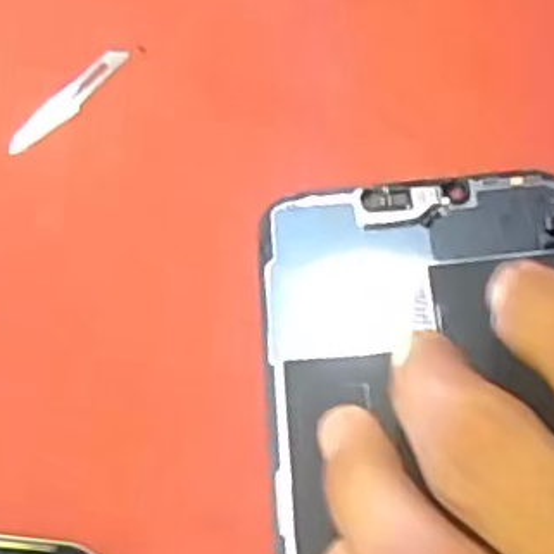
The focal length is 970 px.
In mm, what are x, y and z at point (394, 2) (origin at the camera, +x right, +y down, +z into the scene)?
(32, -74, 258)

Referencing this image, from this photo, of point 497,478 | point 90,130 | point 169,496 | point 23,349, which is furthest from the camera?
point 90,130

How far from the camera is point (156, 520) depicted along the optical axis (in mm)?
197

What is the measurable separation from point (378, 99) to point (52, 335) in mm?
98

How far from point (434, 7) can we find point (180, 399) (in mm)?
126

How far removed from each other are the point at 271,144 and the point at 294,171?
0.010 meters

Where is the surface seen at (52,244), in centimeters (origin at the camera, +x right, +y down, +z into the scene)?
(-5.3, -0.8, 23.1)

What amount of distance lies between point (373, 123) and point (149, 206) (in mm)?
59

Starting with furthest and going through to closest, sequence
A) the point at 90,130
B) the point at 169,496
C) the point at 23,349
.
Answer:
the point at 90,130 → the point at 23,349 → the point at 169,496

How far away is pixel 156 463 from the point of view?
0.668 feet

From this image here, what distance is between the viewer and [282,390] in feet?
0.676

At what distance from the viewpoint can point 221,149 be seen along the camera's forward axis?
24.0cm

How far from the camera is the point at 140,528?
0.196m

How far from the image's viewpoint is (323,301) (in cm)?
21.6

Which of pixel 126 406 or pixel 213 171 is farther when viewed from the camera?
pixel 213 171

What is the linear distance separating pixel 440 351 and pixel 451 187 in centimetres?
6.2

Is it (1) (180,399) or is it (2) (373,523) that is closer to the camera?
(2) (373,523)

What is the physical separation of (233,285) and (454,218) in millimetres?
53

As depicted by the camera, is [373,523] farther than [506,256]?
No

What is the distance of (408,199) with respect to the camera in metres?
0.226

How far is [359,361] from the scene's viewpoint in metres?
0.208

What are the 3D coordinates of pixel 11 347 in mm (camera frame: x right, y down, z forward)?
(-60, 16, 220)

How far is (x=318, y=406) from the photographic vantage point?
204mm
